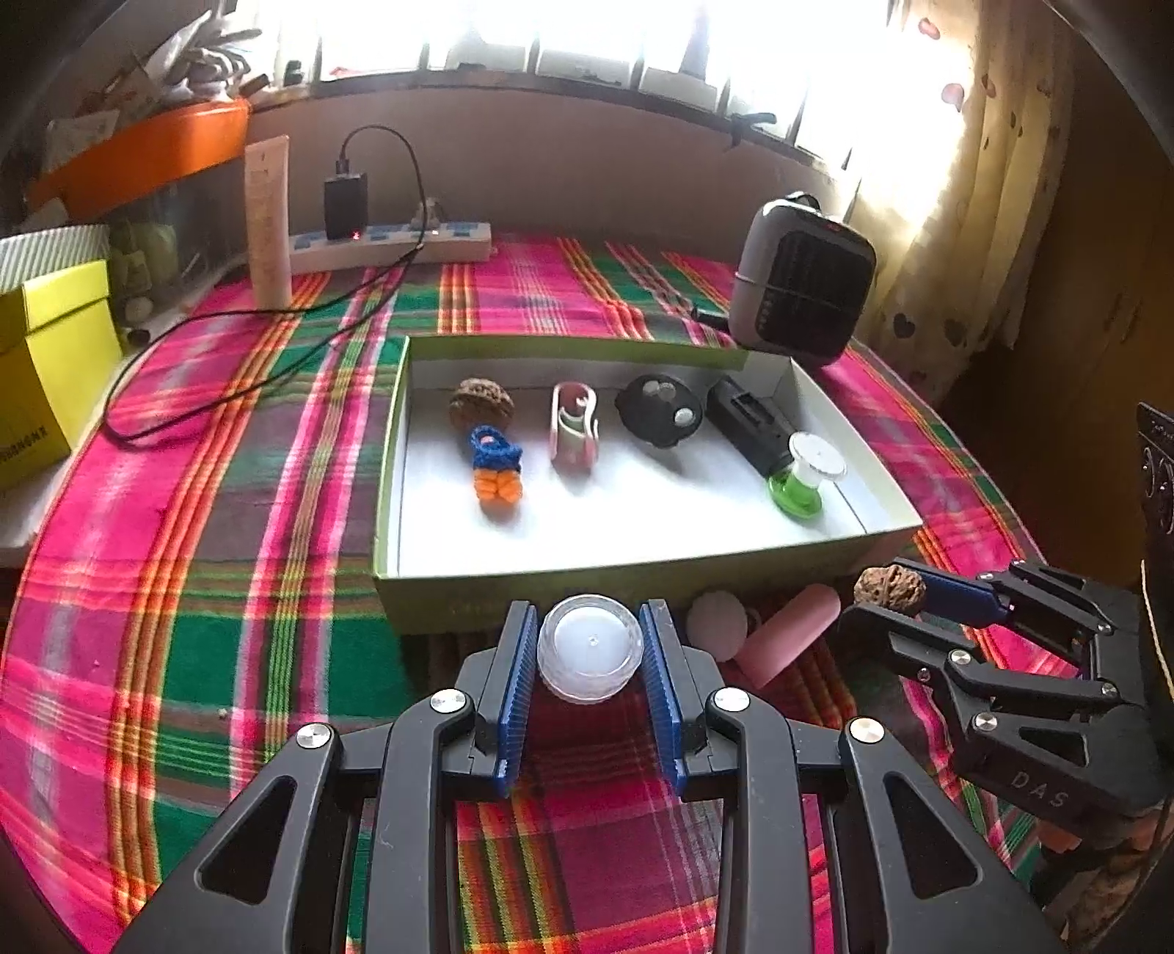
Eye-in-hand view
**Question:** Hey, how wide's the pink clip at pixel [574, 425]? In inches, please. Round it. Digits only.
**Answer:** 1

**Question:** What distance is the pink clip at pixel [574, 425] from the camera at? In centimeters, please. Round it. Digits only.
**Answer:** 22

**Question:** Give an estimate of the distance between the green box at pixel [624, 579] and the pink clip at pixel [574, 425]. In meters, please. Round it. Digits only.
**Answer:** 0.10

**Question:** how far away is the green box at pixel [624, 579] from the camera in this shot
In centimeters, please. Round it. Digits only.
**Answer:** 14

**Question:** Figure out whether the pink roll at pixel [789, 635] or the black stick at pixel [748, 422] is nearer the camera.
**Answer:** pink roll

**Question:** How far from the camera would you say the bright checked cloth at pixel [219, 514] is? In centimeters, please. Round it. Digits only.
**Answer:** 16

